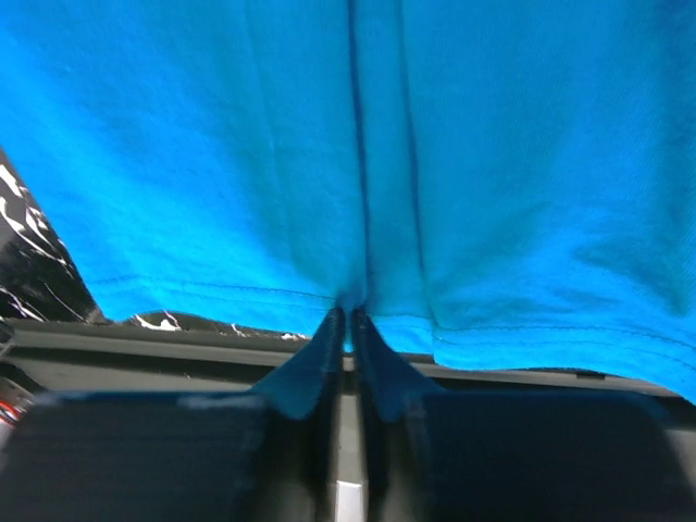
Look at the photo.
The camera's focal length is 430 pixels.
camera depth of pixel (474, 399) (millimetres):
34
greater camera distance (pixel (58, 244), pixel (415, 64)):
pixel (58, 244)
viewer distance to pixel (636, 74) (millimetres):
81
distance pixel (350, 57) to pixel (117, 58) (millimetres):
58
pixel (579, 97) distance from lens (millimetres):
86
